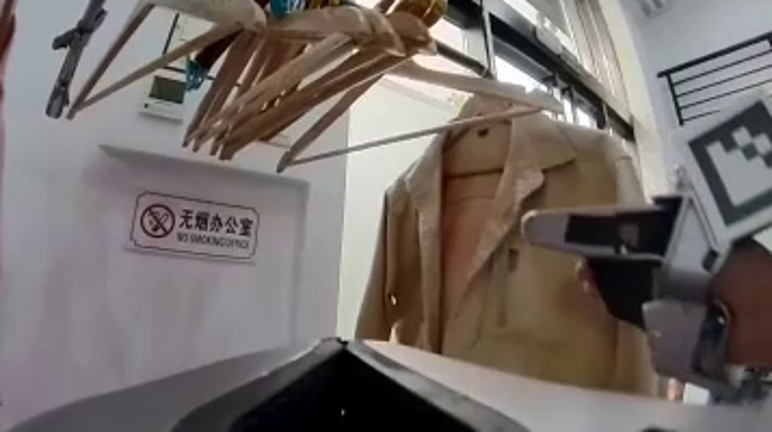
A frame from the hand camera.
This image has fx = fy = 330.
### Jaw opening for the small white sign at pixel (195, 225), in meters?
It's about 0.117 m across.

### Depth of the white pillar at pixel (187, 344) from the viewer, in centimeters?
It's about 56.5 cm away.

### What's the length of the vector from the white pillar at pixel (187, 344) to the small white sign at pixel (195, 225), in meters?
About 0.237 m.

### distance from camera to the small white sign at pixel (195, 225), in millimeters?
Around 618 mm.

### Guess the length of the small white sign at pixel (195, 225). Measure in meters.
It's 0.260 m long.

